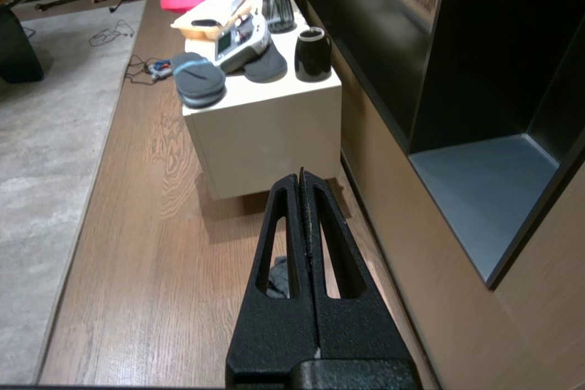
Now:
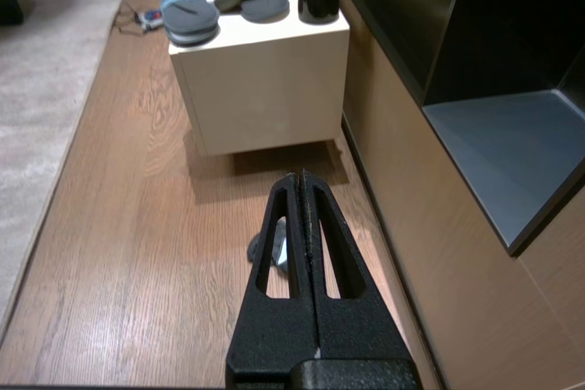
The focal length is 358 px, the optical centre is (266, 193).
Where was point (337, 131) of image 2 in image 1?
[337, 169]
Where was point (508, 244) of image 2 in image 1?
[485, 278]
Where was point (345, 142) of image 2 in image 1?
[345, 178]
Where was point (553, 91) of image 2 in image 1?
[523, 136]
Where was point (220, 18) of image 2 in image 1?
[226, 80]
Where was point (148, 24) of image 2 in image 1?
[157, 74]
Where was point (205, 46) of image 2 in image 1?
[214, 107]
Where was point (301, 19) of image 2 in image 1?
[298, 77]
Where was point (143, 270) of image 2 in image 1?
[164, 309]
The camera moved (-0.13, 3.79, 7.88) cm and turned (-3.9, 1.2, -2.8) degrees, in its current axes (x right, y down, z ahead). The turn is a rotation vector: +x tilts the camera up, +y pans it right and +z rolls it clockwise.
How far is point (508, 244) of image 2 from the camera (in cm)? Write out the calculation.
Match in image 1: (485, 278)
Lens distortion: too large to triangulate
Depth ≈ 40.8 cm
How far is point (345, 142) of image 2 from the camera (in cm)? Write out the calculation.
Match in image 1: (345, 178)
Lens distortion: small
Corrected for the turn = (345, 178) rotated by (3.9, -1.2, 2.8) degrees = (339, 157)
Parallax in y = 157 - 142 = 15 px
Pixels from centre = 157 - 193 = -36 px
Depth = (focal length × move down - pixels from centre × move ahead) / parallax = (358 × 3.79 - (-36) × 7.88) / 15 = (1356.82 - (-283.68)) / 15 = 1640.5 / 15 = 109.4 cm
